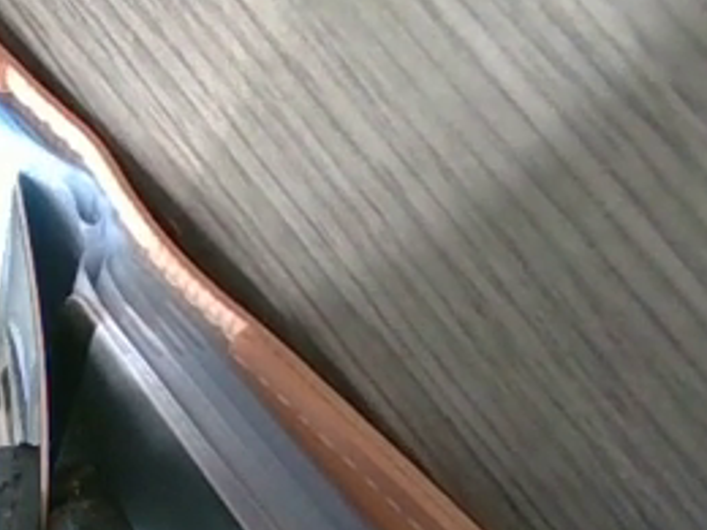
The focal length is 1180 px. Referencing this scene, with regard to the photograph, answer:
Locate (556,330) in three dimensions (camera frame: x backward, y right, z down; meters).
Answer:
(-0.099, 0.015, 0.005)

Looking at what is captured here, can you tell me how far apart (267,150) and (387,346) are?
22 mm

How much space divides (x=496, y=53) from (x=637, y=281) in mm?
19

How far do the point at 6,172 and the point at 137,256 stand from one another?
0.02 metres

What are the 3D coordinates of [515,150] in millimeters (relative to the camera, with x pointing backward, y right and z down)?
(-93, 11, -8)

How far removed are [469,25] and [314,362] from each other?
0.145ft

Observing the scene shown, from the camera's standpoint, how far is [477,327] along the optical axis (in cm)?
10.5

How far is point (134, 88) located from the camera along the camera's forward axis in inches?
4.86

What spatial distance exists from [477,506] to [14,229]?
0.220ft

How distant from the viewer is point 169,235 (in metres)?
0.13

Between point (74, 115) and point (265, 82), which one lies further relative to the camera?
point (74, 115)

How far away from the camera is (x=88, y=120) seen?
13.3 cm

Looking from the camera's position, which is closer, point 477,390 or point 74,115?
point 477,390

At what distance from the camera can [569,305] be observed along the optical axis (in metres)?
0.10

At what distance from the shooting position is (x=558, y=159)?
0.09m

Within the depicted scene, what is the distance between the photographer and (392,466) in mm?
118

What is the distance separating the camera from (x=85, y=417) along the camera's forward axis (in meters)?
0.15

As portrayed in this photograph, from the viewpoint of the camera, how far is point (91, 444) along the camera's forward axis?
0.492 feet

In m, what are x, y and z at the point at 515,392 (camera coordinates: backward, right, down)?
(-0.105, 0.013, 0.011)

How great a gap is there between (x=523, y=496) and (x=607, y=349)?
0.068ft
